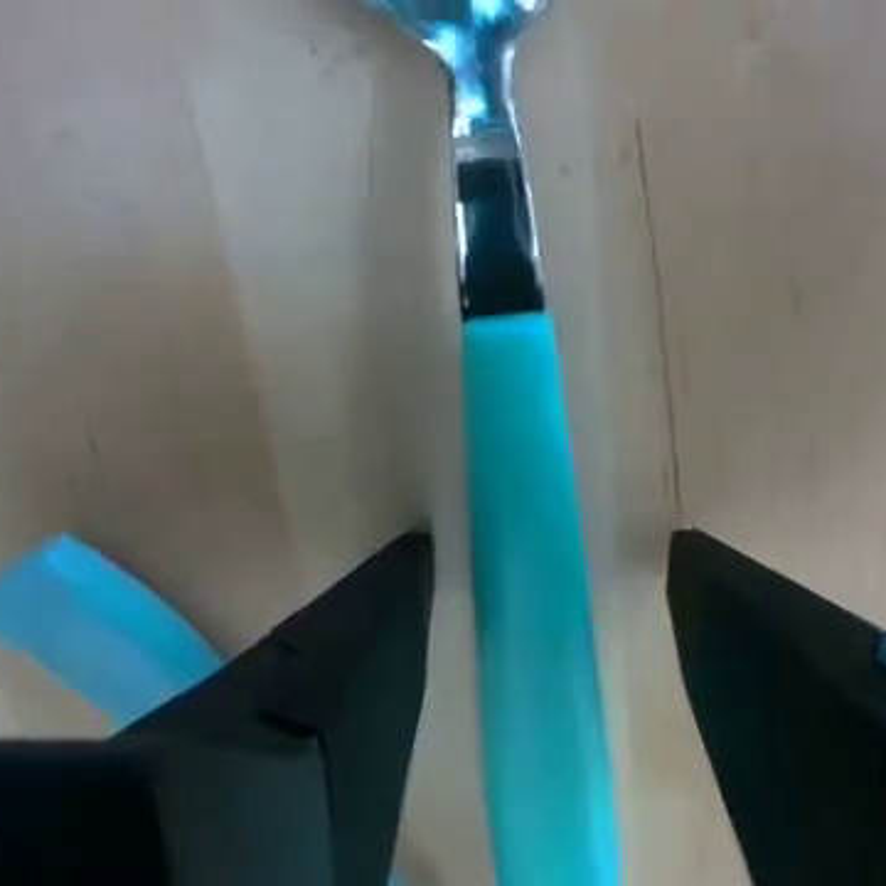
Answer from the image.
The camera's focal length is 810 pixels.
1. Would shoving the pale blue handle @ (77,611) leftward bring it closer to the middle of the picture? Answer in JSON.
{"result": "no"}
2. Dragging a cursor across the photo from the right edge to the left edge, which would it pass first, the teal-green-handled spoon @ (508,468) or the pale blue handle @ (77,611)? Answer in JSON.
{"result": "the teal-green-handled spoon"}
